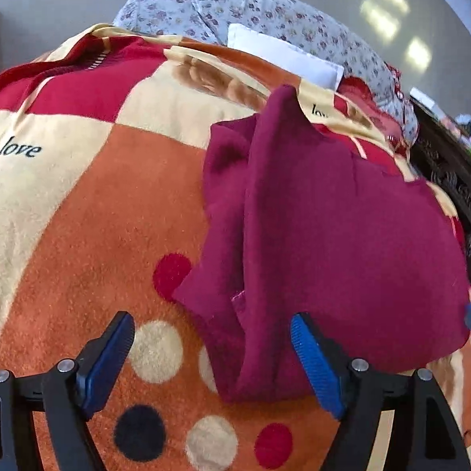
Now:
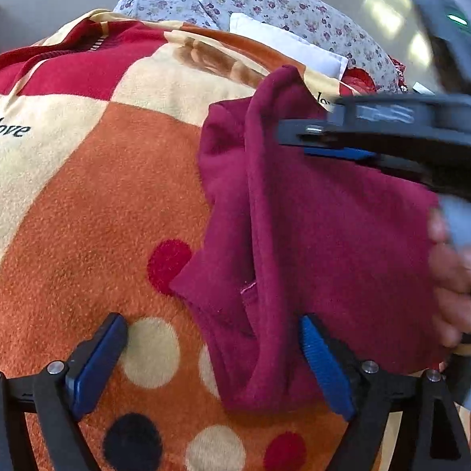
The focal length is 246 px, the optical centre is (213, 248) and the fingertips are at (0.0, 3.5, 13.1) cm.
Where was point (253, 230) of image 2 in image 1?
[244, 245]
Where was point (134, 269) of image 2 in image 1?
[141, 279]
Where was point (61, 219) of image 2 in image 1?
[76, 236]
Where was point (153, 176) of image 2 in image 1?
[157, 196]
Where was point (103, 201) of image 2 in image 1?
[112, 219]
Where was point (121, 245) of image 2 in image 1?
[129, 258]
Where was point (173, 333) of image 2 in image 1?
[176, 334]
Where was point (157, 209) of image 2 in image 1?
[160, 226]
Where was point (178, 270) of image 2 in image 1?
[179, 280]
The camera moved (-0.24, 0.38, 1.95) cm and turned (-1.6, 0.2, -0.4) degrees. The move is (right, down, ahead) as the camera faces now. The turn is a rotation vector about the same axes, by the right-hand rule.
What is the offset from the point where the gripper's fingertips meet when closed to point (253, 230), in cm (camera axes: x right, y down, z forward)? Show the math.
Match in image 1: (244, 245)
Lens distortion: small
Without the rotation = (244, 245) rotated by (1.6, -0.2, 0.4) degrees = (243, 238)
Parallax in x = 243 - 253 = -10 px
Pixels from centre = 243 - 213 = 30 px
Depth = (focal length · move right - pixels from centre · move ahead) / parallax = (246 · (-0.24) - 30 · 1.95) / (-10) = (-59.04 - 58.5) / (-10) = -117.54 / (-10) = 11.8 cm
Right of the camera = (x - centre x) · depth / focal length = (253 - 213) · 11.8 / 246 = 1.9 cm
Down from the camera = (y - centre y) · depth / focal length = (230 - 248) · 11.8 / 246 = -0.9 cm
From the fingertips = (right, down, depth) - fingertips = (1.9, -0.9, 11.8) - (0.0, 3.5, 13.1) = (1.9, -4.4, -1.3) cm
Would the fingertips close on that exact spot? no
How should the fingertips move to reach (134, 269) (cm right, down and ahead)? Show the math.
Match in image 1: (141, 279)
Lens distortion: small
Without the rotation = (141, 279) rotated by (1.6, -0.2, 0.4) degrees = (140, 272)
Parallax in x = 140 - 134 = 6 px, too small to triangulate
Depth by eye ≈ 12.4 cm
Right of the camera = (x - centre x) · depth / focal length = (134 - 213) · 12.4 / 246 = -4.0 cm
Down from the camera = (y - centre y) · depth / focal length = (269 - 248) · 12.4 / 246 = 1.1 cm
From the fingertips = (right, down, depth) - fingertips = (-4.0, 1.1, 12.4) - (0.0, 3.5, 13.1) = (-4.0, -2.4, -0.7) cm
Would the fingertips close on that exact spot? no
